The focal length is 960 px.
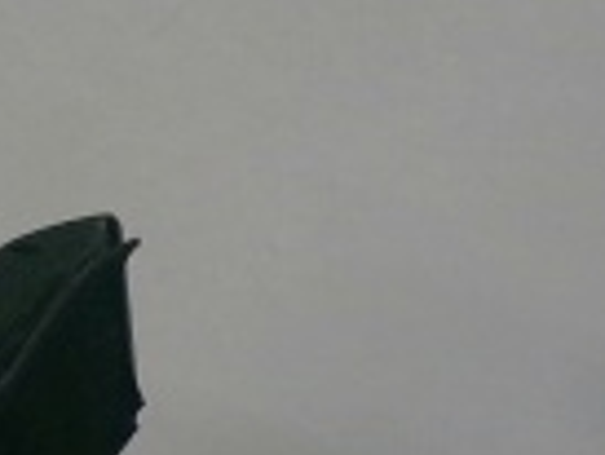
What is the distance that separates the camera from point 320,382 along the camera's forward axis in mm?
166

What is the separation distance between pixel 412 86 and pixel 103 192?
0.245 ft

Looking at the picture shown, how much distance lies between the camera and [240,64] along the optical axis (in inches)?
9.65

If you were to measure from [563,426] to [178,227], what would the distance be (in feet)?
0.298

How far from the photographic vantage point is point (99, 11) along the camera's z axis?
0.277m

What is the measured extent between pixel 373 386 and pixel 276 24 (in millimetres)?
125

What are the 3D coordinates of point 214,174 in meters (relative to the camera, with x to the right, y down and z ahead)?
(-0.019, -0.012, 0.214)

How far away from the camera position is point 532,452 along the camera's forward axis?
148mm

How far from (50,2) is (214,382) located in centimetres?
15.7

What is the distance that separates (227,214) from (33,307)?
124 mm

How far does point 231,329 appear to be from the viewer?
179 mm

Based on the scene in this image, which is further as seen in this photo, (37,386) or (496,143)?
(496,143)

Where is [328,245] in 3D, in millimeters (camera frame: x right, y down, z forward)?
(6, 4, 192)

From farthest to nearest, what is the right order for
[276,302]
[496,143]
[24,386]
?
[496,143] > [276,302] > [24,386]

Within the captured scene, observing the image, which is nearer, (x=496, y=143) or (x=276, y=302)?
(x=276, y=302)

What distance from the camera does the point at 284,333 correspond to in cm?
17.6

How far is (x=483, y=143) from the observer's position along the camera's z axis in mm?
207

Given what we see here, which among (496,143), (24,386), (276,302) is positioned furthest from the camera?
(496,143)

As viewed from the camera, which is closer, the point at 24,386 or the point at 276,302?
the point at 24,386

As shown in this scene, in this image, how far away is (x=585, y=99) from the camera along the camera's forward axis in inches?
8.37

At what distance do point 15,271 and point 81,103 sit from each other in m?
0.163

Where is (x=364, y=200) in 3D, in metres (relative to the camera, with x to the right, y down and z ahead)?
(0.013, -0.005, 0.200)

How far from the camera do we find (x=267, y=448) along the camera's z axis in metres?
0.158
